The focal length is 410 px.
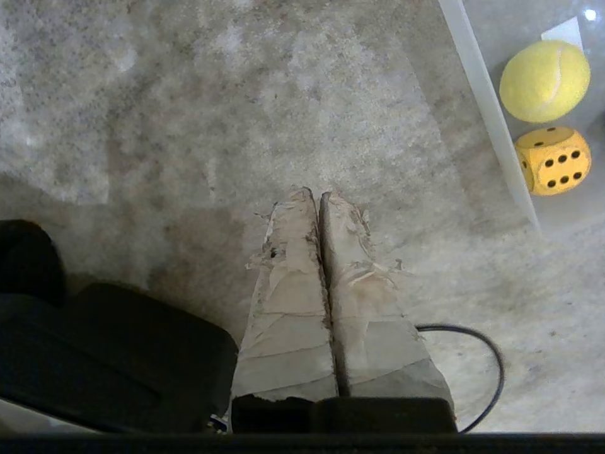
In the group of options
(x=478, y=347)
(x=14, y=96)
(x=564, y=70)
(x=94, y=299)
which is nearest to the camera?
(x=564, y=70)

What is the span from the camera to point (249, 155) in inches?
16.46

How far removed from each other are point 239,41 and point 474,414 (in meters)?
0.58

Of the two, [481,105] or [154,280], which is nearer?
[481,105]

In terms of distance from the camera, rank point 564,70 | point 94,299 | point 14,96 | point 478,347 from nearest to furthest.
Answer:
point 564,70
point 14,96
point 94,299
point 478,347

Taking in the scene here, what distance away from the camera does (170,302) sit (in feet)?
1.65

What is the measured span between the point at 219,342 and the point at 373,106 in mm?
323

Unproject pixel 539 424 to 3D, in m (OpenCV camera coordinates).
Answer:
(0.348, 0.291, 0.610)

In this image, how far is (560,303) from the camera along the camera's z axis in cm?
50.8

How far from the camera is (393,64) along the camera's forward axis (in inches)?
14.99

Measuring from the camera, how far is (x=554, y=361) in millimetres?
552

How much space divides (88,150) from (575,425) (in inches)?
29.92

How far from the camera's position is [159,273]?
0.48m

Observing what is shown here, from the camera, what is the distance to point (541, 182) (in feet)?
1.25

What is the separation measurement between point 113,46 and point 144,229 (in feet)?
0.63

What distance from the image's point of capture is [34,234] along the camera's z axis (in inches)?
17.21

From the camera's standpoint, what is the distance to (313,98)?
1.293 feet

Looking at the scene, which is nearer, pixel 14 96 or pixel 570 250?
pixel 14 96

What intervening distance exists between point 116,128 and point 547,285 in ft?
1.70

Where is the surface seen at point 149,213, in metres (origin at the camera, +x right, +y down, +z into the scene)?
(-0.171, -0.015, 0.448)

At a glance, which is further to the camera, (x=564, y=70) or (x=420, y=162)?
(x=420, y=162)

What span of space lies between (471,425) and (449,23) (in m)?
0.54

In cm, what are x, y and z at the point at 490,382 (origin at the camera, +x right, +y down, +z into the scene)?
(25.6, 21.2, 56.5)
